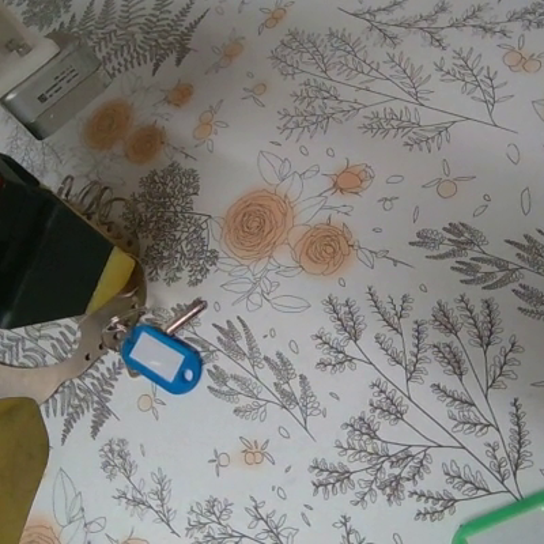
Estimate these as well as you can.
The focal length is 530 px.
1. Quick one: in the hand's frame, is the green key tag at <524, 521> up or down from the tool line, and how far? No need to be exact.
down by 10 cm
2. How far forward until the jaws are level with the green key tag at <524, 521>? No need to be exact.
5 cm
3. Right or left: which way to slide the gripper toward the green key tag at <524, 521>?
right
